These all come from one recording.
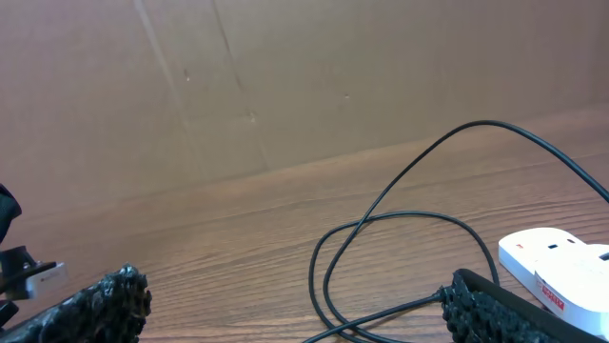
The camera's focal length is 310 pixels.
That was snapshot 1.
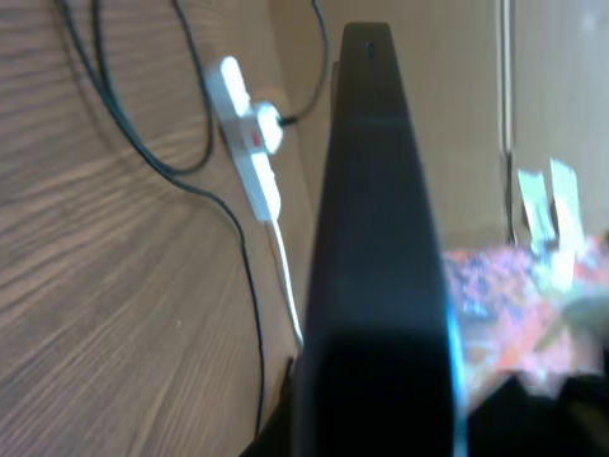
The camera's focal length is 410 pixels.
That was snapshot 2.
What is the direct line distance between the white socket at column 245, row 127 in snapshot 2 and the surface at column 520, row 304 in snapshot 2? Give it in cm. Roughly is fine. 86
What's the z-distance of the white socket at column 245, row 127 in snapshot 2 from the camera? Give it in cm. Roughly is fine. 47
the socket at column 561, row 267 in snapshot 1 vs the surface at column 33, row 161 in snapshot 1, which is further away surface at column 33, row 161 in snapshot 1
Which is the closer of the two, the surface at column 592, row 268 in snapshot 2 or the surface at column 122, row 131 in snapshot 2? surface at column 122, row 131 in snapshot 2
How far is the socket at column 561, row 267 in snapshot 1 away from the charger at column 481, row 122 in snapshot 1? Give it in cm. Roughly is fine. 38
